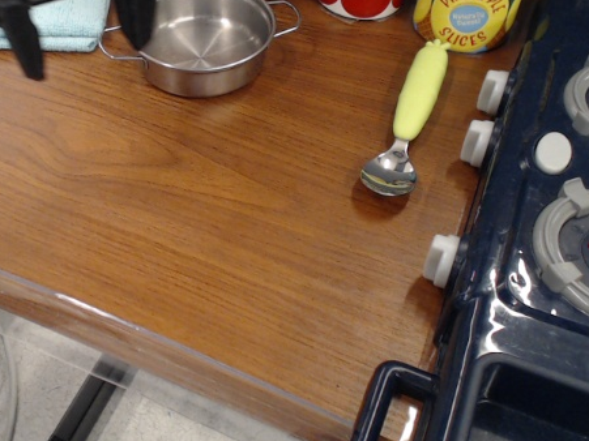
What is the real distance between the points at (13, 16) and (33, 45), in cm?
2.1
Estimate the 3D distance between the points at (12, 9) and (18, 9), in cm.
0.3
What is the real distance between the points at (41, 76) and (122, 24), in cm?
5.6
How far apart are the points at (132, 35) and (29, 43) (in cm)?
6.0
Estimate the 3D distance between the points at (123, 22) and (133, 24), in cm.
1.8
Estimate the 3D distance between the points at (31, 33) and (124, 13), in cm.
5.9
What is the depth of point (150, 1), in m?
0.396
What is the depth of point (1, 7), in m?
0.361
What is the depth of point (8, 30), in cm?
37.0
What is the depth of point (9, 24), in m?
0.368
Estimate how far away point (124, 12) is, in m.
0.414
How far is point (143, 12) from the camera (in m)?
0.398
